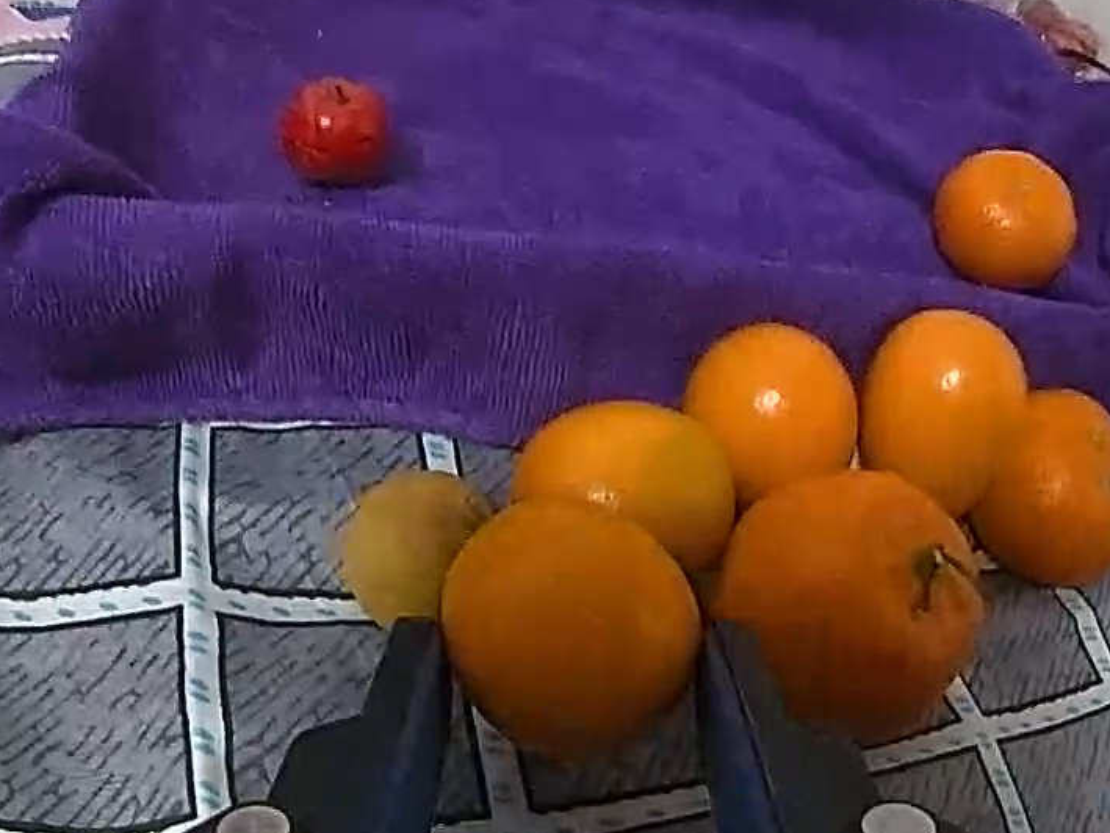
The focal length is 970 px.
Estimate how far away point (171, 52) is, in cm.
20.2
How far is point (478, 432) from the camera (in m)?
0.169
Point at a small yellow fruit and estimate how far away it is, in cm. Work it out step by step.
Pixel: (406, 545)
Opposite edges: (366, 614), (439, 472)
Size in the image = sqrt((439 - 366)^2 + (614 - 472)^2) = 160 px
True size: about 2.4 cm
Distance from the camera = focal length * true size / size in the image = 970 * 2.4 / 160 = 14.6 cm
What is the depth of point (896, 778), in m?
0.142
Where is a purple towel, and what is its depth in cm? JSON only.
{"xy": [586, 193], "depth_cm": 23.1}
